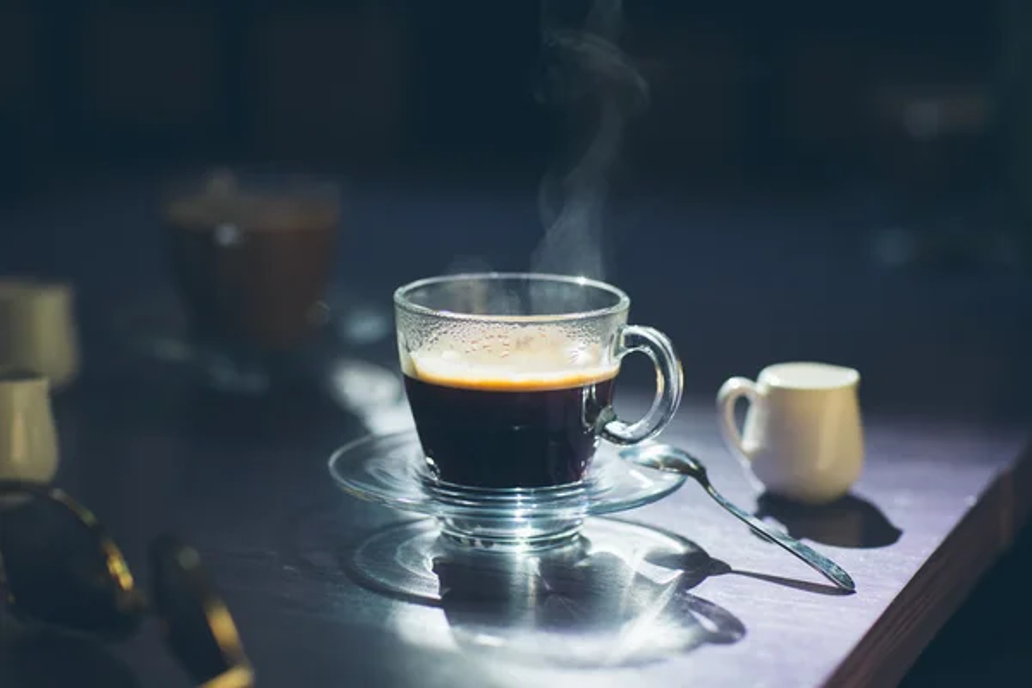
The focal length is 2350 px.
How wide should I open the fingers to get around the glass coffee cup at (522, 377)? My estimate is 8.4 cm.
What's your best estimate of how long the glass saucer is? I'd guess 13.5 cm.
